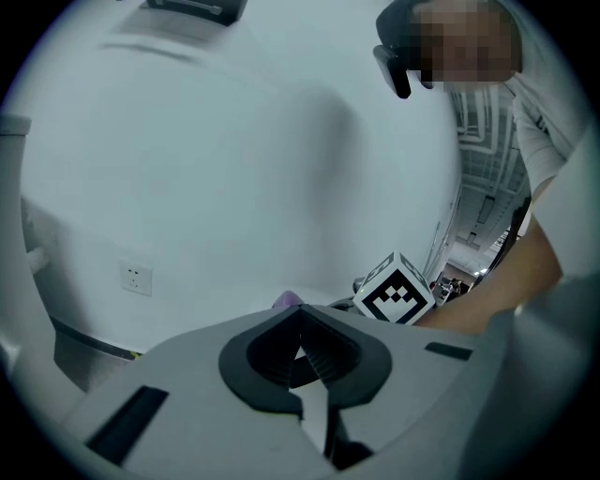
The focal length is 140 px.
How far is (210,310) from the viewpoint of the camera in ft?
1.048

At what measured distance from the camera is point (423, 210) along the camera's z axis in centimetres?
73.6

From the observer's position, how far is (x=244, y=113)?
0.205 meters

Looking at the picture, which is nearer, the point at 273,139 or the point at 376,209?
the point at 273,139

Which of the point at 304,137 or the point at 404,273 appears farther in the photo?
the point at 304,137

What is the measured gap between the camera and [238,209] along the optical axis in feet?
0.903

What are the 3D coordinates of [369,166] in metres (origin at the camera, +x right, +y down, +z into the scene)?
(0.221, -0.230, 0.397)

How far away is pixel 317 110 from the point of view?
262mm

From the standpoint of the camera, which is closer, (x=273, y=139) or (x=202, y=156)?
(x=202, y=156)

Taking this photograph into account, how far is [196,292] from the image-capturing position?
286 mm

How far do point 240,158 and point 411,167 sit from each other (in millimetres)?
702

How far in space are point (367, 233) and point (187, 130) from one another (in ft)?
1.947

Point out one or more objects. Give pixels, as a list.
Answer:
- white wall socket (136,277)

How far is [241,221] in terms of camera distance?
0.287m

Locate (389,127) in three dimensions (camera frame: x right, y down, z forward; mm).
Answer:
(316, -392, 377)

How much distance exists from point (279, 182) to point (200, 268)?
0.261 metres

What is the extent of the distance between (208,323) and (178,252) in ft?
0.767

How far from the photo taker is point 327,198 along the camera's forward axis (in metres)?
0.371
